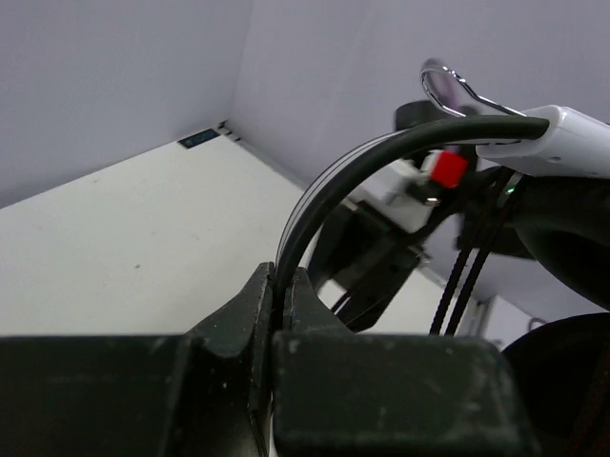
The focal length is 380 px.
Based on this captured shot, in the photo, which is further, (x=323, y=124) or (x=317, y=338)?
(x=323, y=124)

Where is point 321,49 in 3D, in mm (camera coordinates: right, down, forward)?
(47, -362, 735)

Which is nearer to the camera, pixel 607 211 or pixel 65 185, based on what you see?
pixel 607 211

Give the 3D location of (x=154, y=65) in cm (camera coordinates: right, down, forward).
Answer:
(-25.5, -29.8, 66.2)

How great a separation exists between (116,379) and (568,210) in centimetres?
16.4

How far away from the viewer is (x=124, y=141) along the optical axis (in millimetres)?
710

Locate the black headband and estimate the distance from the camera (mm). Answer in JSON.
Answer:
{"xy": [381, 152], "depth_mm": 115}

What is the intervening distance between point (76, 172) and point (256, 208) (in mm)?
332

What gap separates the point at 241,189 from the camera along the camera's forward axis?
78.4 centimetres

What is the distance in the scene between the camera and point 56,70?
20.79 inches

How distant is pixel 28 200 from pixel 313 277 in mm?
550

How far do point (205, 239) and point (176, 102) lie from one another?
0.308 m

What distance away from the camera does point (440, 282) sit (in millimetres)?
779

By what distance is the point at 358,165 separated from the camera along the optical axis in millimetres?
115

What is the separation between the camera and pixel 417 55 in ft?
2.133

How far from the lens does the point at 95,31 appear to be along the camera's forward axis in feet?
1.768

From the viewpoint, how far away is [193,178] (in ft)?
2.495

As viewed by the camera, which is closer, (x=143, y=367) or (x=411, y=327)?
(x=143, y=367)
